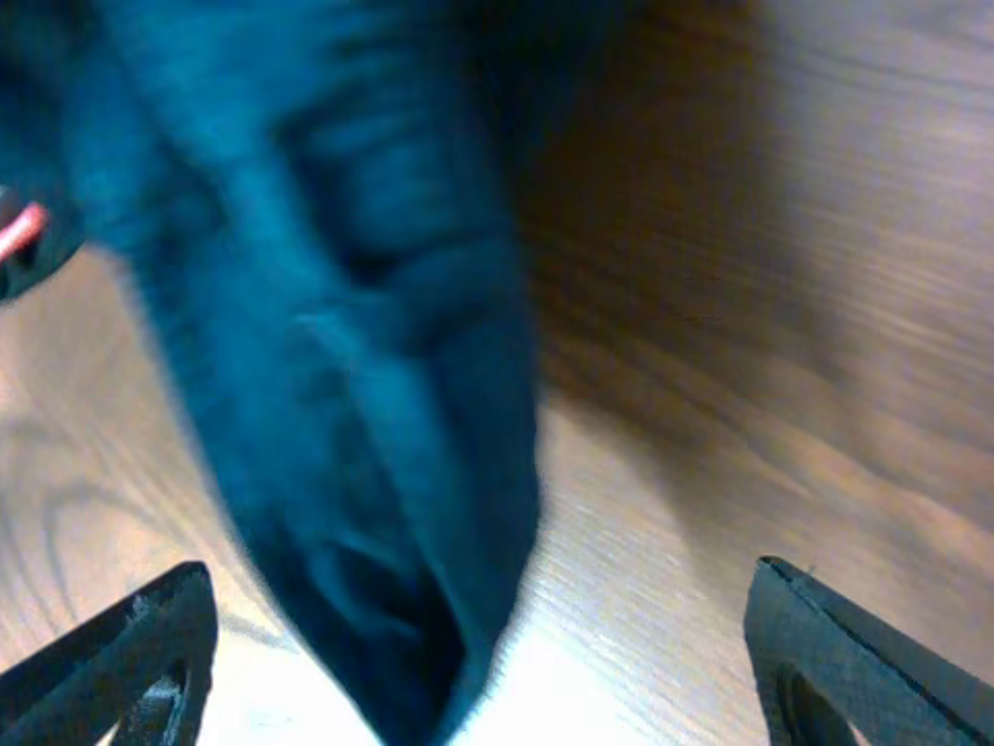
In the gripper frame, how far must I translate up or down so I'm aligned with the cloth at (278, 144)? Go 5.7 cm up.
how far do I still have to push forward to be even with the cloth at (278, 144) Approximately 6.2 cm.
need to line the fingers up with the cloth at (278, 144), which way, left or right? Left for the cloth at (278, 144).
